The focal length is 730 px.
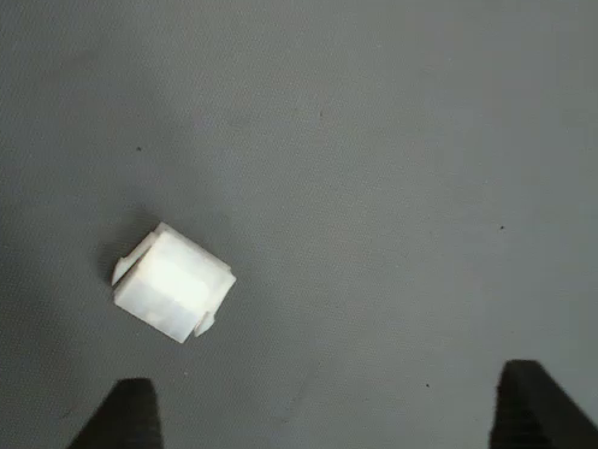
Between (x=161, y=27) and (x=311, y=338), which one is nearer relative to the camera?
(x=161, y=27)

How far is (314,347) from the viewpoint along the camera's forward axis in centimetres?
22.5

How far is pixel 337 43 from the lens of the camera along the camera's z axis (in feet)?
0.673

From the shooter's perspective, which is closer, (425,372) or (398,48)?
(398,48)

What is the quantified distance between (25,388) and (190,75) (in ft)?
0.320

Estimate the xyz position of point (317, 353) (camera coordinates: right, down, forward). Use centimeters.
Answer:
(0.6, 4.0, 22.6)

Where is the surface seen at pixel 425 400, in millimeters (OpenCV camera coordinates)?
(41, 57, 240)

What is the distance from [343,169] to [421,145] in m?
0.025

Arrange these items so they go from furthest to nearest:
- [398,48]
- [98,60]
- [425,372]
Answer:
[425,372] > [398,48] > [98,60]

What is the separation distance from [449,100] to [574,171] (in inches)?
1.98

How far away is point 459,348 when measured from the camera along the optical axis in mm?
239

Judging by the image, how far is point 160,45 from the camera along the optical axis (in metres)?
0.192

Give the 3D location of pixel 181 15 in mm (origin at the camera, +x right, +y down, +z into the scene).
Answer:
(-31, -55, 192)

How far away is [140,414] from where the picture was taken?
0.499 ft

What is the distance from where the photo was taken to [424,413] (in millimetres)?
241

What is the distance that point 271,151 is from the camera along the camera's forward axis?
0.207 m

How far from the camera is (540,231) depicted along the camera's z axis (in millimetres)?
237

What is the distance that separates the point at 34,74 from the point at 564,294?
177 mm

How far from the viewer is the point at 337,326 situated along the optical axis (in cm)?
22.5

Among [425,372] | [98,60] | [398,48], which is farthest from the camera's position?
[425,372]

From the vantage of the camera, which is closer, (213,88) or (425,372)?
(213,88)

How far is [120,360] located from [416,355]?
0.303 ft

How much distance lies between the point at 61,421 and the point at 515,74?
0.549ft
